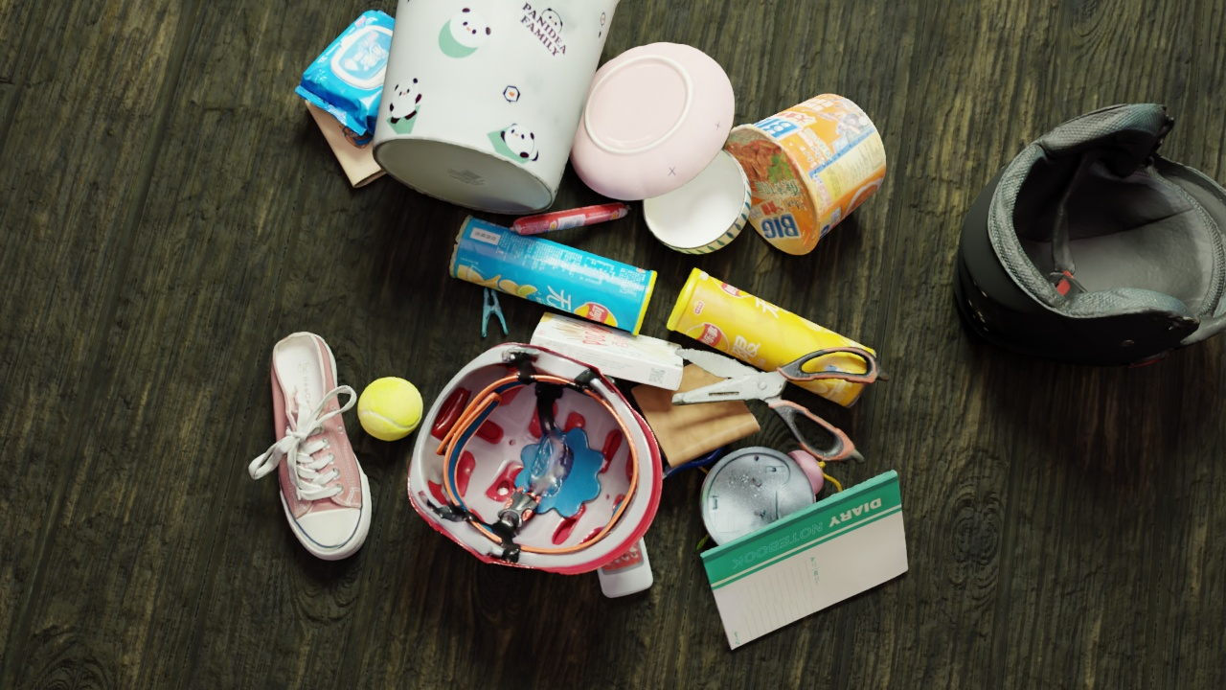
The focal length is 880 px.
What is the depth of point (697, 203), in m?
0.916
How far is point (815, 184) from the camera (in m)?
0.879
